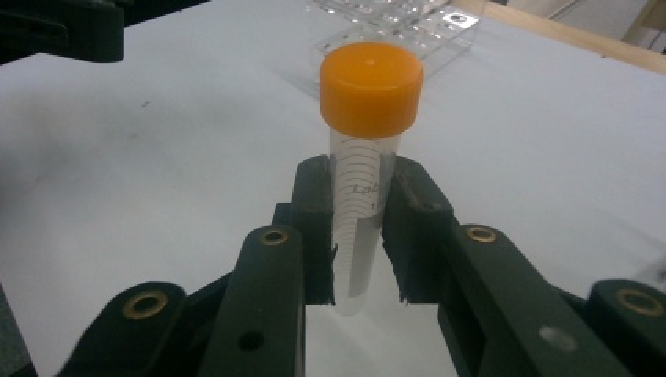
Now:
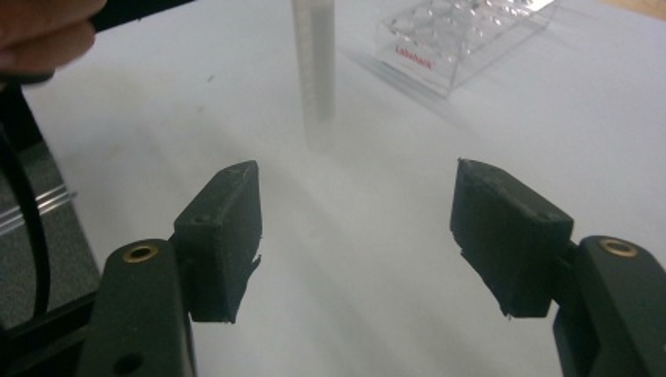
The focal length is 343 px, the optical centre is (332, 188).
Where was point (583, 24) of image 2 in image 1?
[501, 46]
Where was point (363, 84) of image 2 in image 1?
[301, 105]
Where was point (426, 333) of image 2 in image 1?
[361, 347]
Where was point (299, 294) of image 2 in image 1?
hidden
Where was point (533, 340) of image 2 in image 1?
hidden
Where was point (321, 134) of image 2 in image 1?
[258, 156]
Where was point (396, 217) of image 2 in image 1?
hidden
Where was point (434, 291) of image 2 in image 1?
[369, 304]
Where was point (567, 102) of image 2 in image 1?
[489, 117]
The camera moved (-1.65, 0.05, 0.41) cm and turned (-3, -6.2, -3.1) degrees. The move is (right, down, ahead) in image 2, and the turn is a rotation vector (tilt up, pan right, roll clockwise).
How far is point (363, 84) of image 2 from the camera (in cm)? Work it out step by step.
Same point in image 1: (301, 105)
Lens distortion: small
Without the rotation = (301, 105) rotated by (3, 6.2, 3.1) degrees = (343, 85)
Disparity in x = 343 - 363 = -20 px
Pixels from centre = 343 - 332 = 11 px
Depth = (focal length * move right - pixels from centre * move ahead) / disparity = (343 * (-1.65) - 11 * 0.41) / (-20) = (-565.95 - 4.51) / (-20) = -570.46 / (-20) = 28.5 cm
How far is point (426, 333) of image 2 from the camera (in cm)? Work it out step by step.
Same point in image 1: (361, 347)
Lens distortion: small
Without the rotation = (361, 347) rotated by (3, 6.2, 3.1) degrees = (390, 330)
Disparity in x = 390 - 426 = -36 px
Pixels from centre = 390 - 332 = 58 px
Depth = (focal length * move right - pixels from centre * move ahead) / disparity = (343 * (-1.65) - 58 * 0.41) / (-36) = (-565.95 - 23.78) / (-36) = -589.73 / (-36) = 16.4 cm
